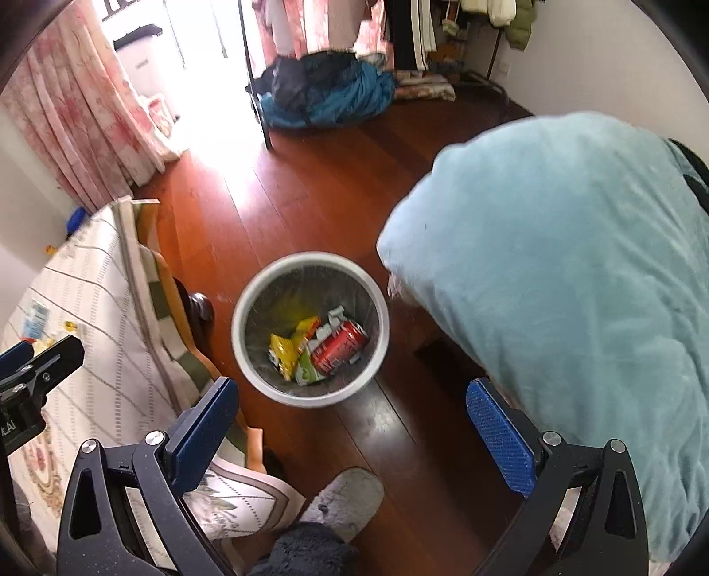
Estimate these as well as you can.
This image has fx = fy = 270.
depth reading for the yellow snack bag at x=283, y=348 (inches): 18.9
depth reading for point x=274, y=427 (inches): 23.6
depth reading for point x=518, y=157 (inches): 7.1
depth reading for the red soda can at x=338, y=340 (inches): 20.1
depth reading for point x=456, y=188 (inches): 8.2
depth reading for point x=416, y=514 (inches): 19.9
